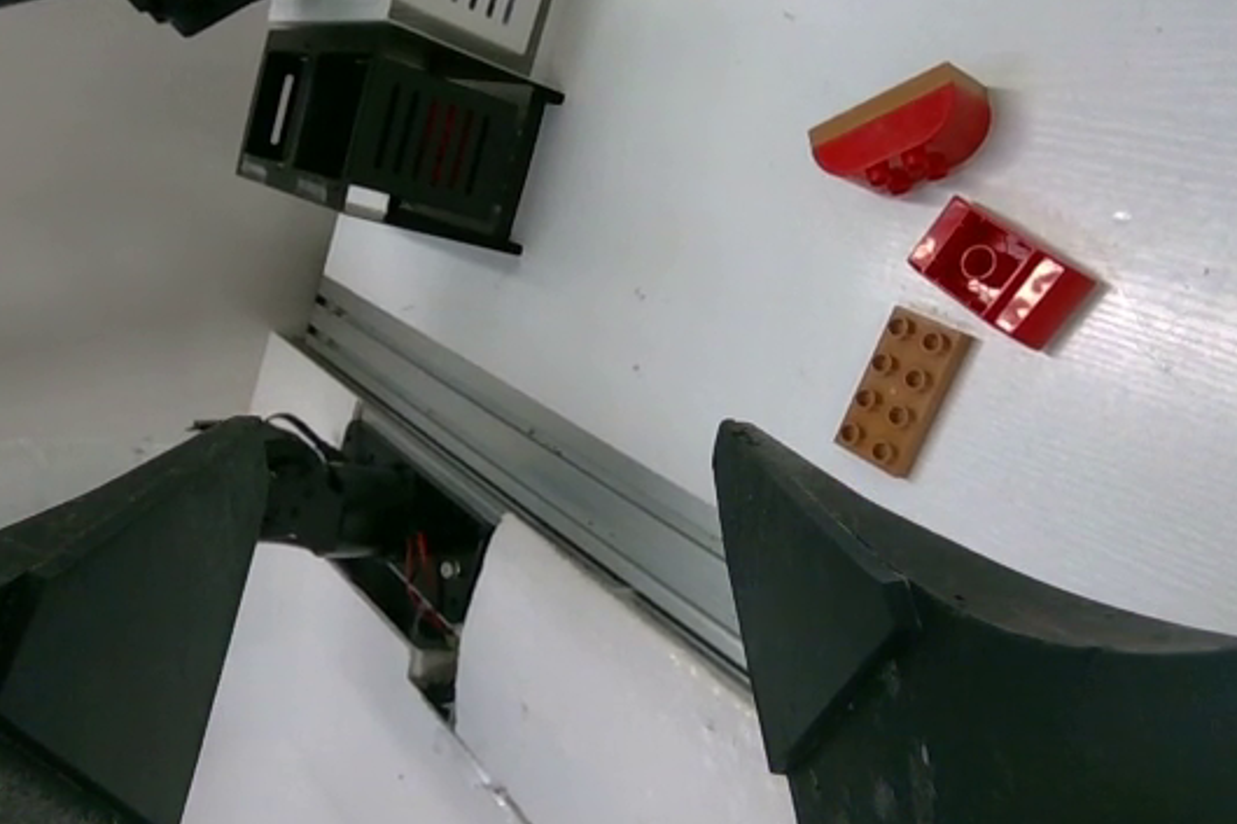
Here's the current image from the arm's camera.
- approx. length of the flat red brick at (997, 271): 5.8 cm
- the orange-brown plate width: 3.3 cm
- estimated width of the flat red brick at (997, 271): 3.5 cm
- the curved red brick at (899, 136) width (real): 4.1 cm
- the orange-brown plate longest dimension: 6.2 cm
